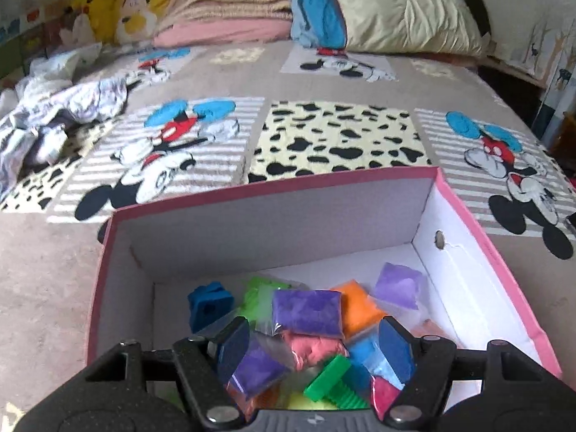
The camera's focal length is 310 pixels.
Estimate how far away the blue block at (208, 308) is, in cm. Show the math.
Real size ~ 3.3 cm
Opposite edges: (196, 287), (216, 321)
Size in the image = sqrt((216 - 196)**2 + (321 - 287)**2) = 39 px
Depth = focal length * real size / size in the image = 310 * 3.3 / 39 = 26.2 cm
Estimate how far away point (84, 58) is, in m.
0.776
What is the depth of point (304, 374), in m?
0.224
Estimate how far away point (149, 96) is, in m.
0.592
